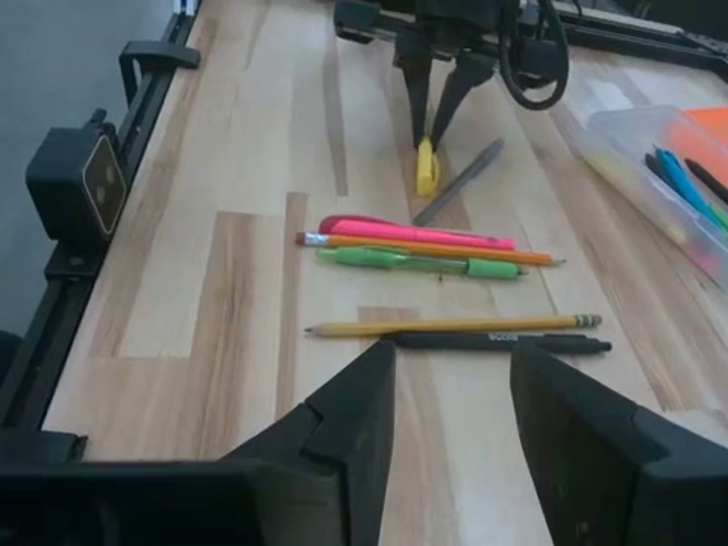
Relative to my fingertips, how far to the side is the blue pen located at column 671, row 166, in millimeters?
Right by 235 mm.
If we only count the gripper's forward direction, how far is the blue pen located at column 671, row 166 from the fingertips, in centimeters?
37.3 cm.
